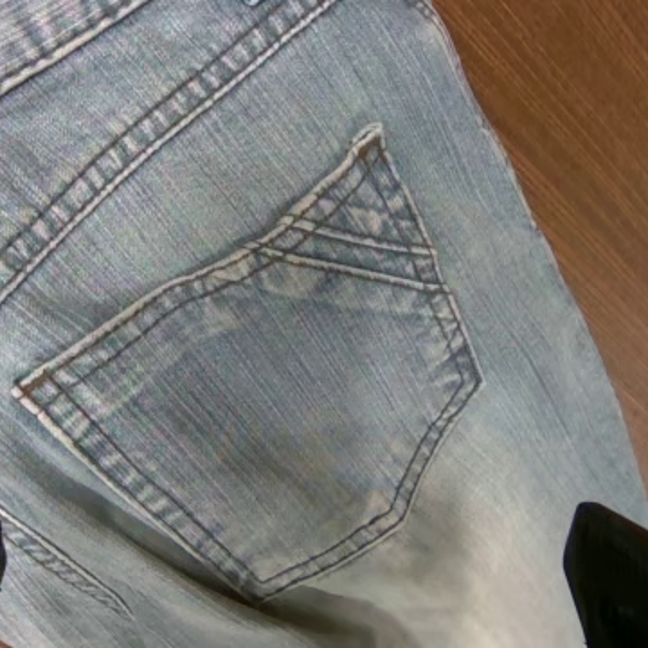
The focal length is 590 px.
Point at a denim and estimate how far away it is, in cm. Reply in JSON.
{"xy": [146, 296], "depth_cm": 19.6}
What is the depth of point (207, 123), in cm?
18.9
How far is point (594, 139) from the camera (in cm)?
24.1
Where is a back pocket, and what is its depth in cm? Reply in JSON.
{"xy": [258, 402], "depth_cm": 22.1}
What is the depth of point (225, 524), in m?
0.23
